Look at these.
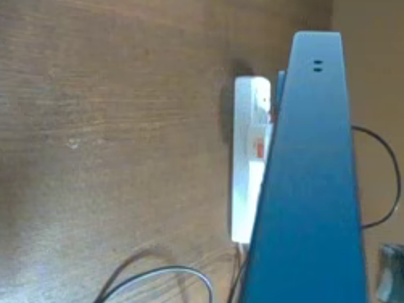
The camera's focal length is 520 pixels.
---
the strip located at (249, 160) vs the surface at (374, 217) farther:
the surface at (374, 217)
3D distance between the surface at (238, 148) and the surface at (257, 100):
64 mm
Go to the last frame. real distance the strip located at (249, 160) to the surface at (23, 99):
316 mm
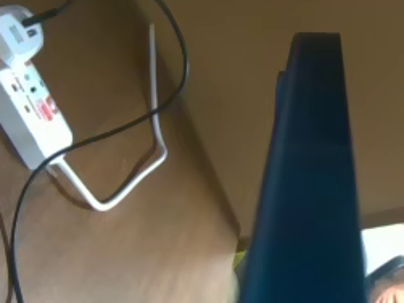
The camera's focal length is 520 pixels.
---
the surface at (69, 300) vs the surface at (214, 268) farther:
the surface at (214, 268)
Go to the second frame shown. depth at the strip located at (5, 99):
533 mm
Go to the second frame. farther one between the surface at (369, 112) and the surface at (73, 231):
the surface at (369, 112)
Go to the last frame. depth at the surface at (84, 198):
635 mm
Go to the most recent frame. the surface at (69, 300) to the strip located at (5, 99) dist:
208 mm
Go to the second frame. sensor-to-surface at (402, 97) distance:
845 mm
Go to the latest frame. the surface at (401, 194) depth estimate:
938 mm
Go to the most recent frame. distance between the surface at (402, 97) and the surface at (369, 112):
64 mm
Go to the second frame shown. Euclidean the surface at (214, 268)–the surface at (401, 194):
371 mm
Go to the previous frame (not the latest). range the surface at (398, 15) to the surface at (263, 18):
370 mm
